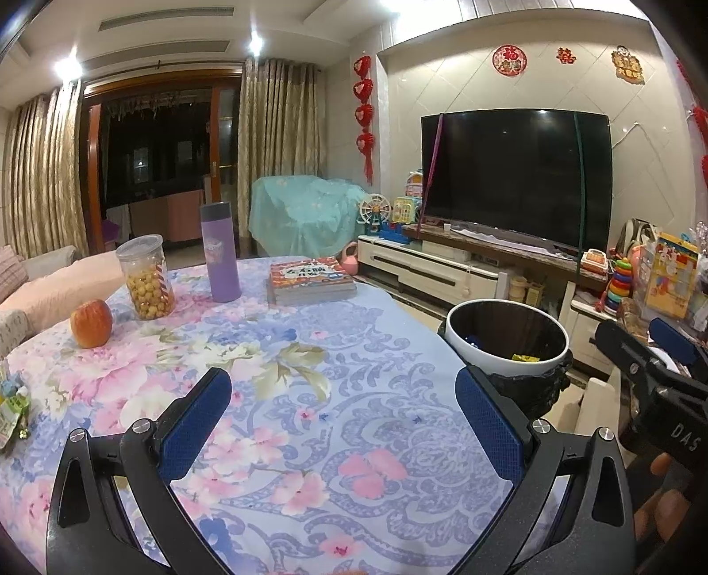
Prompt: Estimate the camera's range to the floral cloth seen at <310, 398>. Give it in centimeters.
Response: about 26.6 cm

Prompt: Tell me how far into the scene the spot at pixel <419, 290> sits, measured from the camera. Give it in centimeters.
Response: about 164.8 cm

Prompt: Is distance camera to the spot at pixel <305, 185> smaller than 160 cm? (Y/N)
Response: N

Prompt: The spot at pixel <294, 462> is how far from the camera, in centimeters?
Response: about 19.2 cm

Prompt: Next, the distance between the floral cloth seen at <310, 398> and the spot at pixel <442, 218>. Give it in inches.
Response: about 60.6 in

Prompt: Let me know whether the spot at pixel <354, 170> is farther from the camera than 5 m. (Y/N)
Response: N

